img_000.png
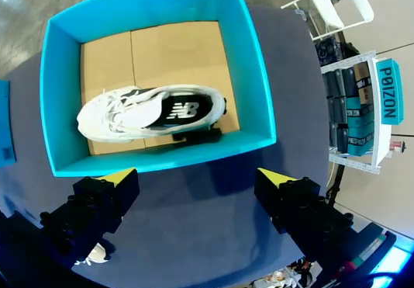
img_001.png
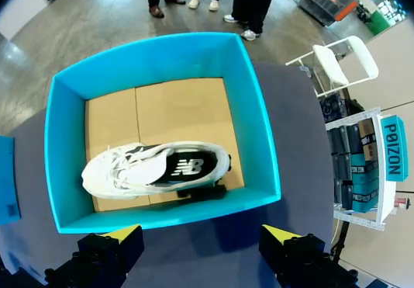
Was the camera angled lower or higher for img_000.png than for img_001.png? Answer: Lower
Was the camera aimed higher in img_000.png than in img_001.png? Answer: No
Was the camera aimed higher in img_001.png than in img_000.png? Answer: Yes
